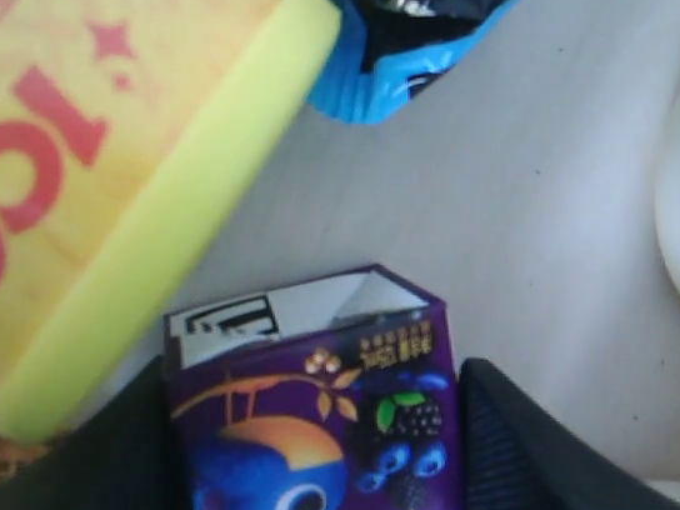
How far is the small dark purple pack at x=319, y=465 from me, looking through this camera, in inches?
3.6 in

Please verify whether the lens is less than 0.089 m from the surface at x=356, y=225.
no

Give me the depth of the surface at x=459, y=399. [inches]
4.1 in

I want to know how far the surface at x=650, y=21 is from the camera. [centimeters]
14.0 cm

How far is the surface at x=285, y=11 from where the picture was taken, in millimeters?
62 mm

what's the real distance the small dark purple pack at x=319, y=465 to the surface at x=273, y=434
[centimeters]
0.8 cm

